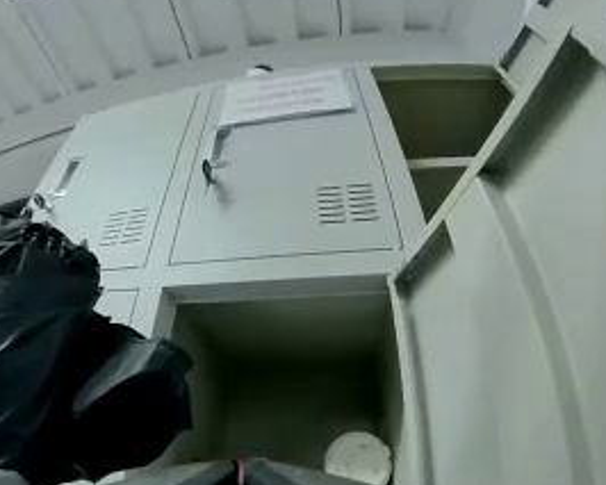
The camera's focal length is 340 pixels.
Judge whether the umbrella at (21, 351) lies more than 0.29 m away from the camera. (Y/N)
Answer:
N.
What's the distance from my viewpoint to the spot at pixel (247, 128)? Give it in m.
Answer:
0.537 m.
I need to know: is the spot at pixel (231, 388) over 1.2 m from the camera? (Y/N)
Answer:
N.
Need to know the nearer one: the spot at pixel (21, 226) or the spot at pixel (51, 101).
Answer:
The spot at pixel (21, 226).
